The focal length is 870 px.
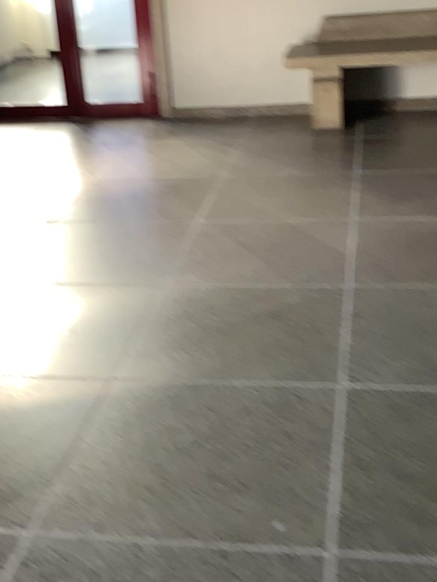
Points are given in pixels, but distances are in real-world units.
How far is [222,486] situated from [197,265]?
1.37 meters

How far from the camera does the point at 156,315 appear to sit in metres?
3.06

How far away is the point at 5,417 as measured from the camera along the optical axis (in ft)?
8.26

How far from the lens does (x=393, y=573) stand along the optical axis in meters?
1.87

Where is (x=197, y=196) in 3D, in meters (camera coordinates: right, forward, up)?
(-0.10, 4.18, 0.46)

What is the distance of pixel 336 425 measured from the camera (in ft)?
7.78

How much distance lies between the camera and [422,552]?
1919 millimetres

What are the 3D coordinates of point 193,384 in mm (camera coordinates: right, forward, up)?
(-76, 2629, -277)

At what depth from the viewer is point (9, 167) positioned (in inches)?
190

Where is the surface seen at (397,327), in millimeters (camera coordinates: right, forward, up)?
(574, 2831, -114)

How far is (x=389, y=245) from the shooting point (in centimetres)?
344

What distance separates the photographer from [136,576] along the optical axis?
192 cm

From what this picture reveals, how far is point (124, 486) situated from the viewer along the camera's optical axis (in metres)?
2.20

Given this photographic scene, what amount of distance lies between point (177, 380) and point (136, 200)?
5.57ft
